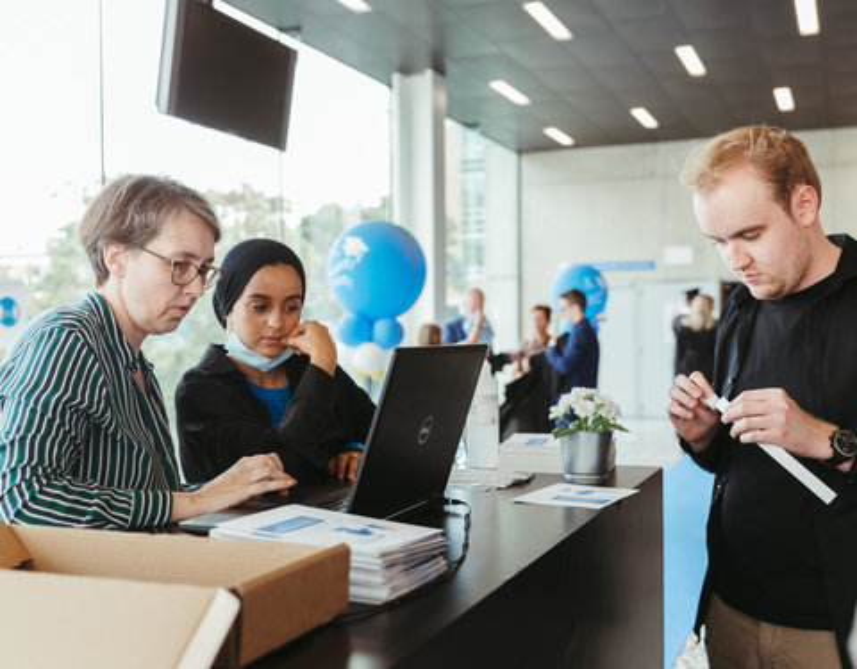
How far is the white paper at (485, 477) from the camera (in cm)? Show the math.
Edge pixels: (449, 477), (532, 479)
Actual span ≈ 20.1 cm
Span in the image = √((532 − 449)² + (479 − 477)²) = 83 px
Focal length ≈ 900 px
Depth = focal length × actual span / span in the image = 900 × 20.1 / 83 = 218.0 cm
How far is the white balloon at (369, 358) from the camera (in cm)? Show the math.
Edge pixels: (351, 360), (389, 360)
Actual span ≈ 28.0 cm
Span in the image = 389 − 351 = 38 px
Depth = focal length × actual span / span in the image = 900 × 28.0 / 38 = 663.2 cm
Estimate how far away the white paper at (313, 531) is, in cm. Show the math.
Edge pixels: (236, 518), (439, 548)
Actual span ≈ 27.9 cm
Span in the image = √((439 − 236)² + (548 − 518)²) = 205 px
Depth = focal length × actual span / span in the image = 900 × 27.9 / 205 = 122.5 cm
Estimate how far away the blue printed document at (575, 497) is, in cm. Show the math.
Edge pixels: (513, 500), (637, 489)
Actual span ≈ 27.2 cm
Span in the image = √((637 − 513)² + (500 − 489)²) = 124 px
Depth = focal length × actual span / span in the image = 900 × 27.2 / 124 = 197.4 cm
